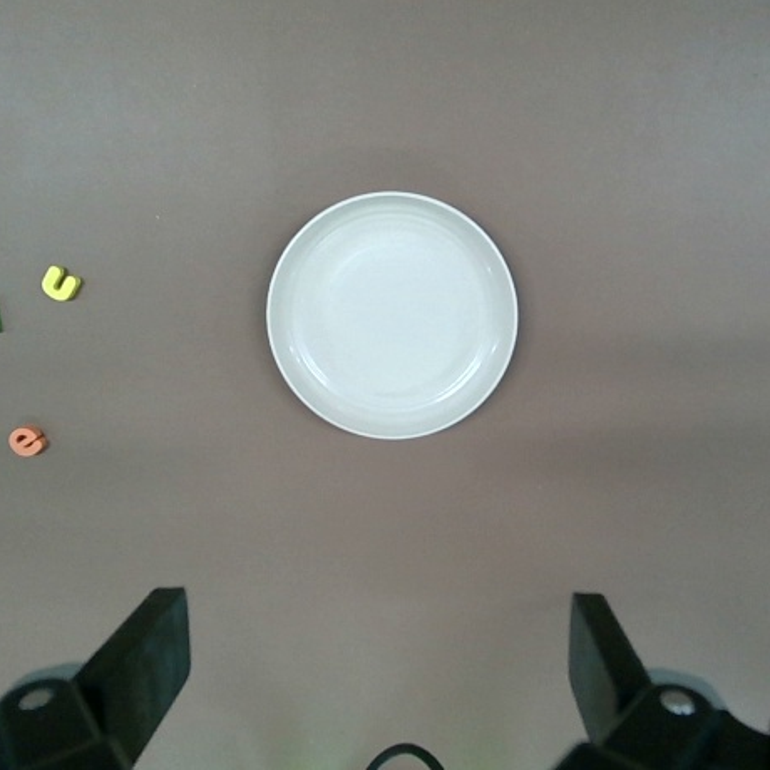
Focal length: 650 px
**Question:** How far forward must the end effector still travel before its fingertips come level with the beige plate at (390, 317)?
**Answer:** 0.38 m more.

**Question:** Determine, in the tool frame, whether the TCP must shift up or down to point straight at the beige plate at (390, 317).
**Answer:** It's up.

